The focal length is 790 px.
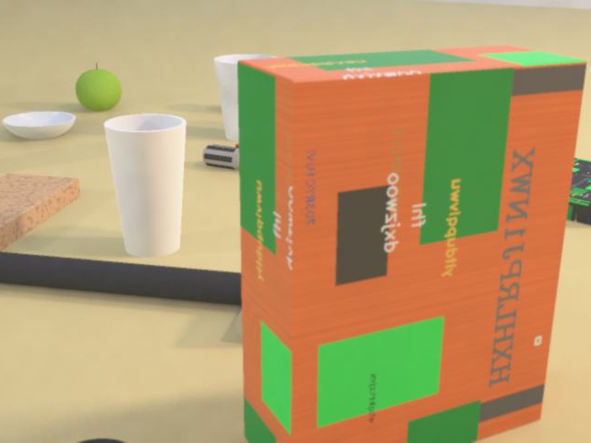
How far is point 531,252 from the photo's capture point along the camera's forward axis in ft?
1.340

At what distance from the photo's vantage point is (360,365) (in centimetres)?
38.1

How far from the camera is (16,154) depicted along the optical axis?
39.01 inches

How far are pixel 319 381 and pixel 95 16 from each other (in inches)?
94.85

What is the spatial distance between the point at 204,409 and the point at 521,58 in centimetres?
26.4

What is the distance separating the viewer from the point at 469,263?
39.2 centimetres

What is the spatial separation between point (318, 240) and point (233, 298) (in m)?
0.246

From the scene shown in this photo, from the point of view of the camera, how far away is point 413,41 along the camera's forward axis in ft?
6.819

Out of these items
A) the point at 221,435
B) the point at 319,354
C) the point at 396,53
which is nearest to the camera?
the point at 319,354

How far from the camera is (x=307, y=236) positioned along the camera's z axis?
0.345m

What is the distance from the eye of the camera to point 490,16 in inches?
110.02

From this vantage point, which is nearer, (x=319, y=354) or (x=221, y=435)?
(x=319, y=354)

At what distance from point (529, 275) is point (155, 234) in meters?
0.357

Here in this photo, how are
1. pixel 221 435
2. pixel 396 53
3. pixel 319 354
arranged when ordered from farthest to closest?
pixel 221 435
pixel 396 53
pixel 319 354

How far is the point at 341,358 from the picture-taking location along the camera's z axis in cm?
37.5

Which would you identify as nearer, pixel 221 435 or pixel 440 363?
pixel 440 363

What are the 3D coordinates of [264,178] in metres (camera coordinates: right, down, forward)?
(-0.014, -0.019, 0.360)

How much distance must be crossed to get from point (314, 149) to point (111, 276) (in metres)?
0.311

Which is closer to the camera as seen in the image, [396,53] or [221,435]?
[396,53]

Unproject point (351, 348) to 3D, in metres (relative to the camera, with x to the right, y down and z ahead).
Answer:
(0.027, 0.060, 0.376)

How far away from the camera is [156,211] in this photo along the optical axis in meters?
0.667

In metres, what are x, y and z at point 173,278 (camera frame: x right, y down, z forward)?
(-0.090, 0.042, 0.590)

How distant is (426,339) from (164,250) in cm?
34.2
